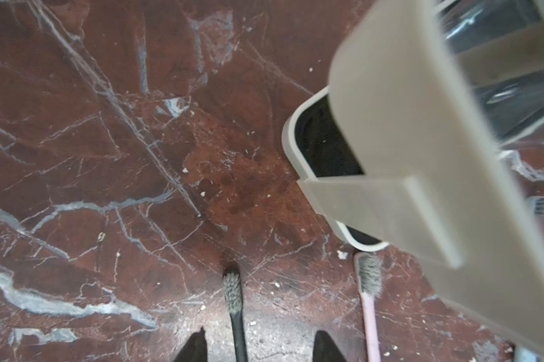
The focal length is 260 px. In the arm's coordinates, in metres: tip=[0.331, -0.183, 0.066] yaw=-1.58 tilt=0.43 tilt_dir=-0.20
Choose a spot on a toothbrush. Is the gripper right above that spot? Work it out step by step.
Toothbrush: at (368, 264)
Going straight down, the gripper lands at: (251, 288)
Offset right in the image ≈ 0.062 m
Offset up in the image ≈ 0.016 m
Image right, in the arm's axes = (cos(yaw), sin(yaw)) = (cos(-1.58), sin(-1.58)) = (-0.009, -1.000)
Image up, in the arm's axes = (-sin(yaw), cos(yaw)) = (1.000, -0.009)
Move = offset right · image right + offset up · image up = 0.062 · (-0.009, -1.000) + 0.016 · (1.000, -0.009) = (0.015, -0.062) m
Target = tip + move = (0.331, -0.183) + (0.015, -0.062) = (0.346, -0.245) m
Distance to move = √(0.015² + (-0.062)²) = 0.064 m
Lined up (within 0.02 m)? 0.064 ≥ 0.02, so no
